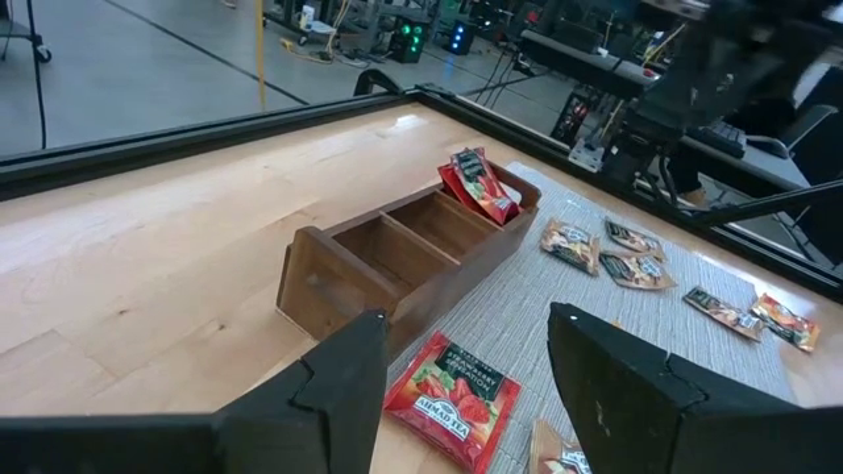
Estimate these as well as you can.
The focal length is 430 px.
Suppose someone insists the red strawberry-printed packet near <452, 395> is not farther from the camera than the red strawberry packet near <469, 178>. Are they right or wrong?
right
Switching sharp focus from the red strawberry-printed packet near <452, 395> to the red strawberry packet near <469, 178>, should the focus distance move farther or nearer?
farther
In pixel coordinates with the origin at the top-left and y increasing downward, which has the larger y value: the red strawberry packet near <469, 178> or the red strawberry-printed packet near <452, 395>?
the red strawberry-printed packet
